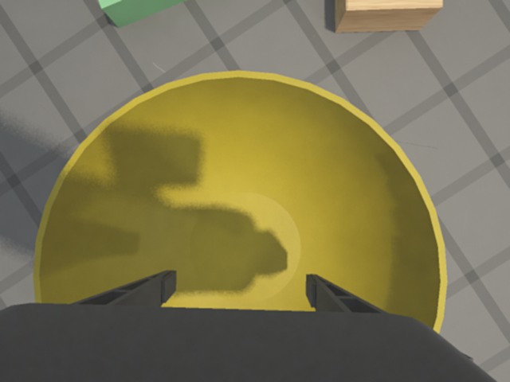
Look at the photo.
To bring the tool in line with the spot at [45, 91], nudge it left.
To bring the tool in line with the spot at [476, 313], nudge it right.
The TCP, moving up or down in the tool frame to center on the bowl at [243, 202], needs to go 4.2 centimetres up.
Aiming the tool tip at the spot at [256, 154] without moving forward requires 0.9 centimetres right and 7.4 centimetres up.
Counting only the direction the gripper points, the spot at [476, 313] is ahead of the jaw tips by 4.6 centimetres.
